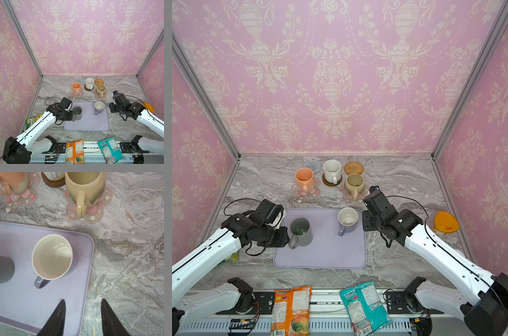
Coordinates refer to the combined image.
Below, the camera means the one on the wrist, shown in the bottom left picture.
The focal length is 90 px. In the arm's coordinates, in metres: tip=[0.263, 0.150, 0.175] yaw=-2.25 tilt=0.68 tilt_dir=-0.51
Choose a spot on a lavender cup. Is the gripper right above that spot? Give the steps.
Lavender cup: pixel (52, 257)
Spot straight below the gripper: (89, 284)
Offset right in the picture ≈ -0.102 m
Offset up in the picture ≈ 0.069 m
Picture right, in the arm's axes = (cos(yaw), sin(yaw)) = (cos(-2.25), sin(-2.25)) = (-0.628, -0.778)
Picture up, in the arm's axes = (-sin(yaw), cos(yaw)) = (0.778, -0.628)
Move = offset right × picture right + offset up × picture up = -0.102 × (-0.628, -0.778) + 0.069 × (0.778, -0.628) = (0.118, 0.036) m
Target = tip + move = (0.263, 0.150) + (0.118, 0.036) = (0.381, 0.186) m
Length of the move = √(0.118² + 0.036²) = 0.123 m
Lined up (within 0.02 m)? 0.123 ≥ 0.02, so no
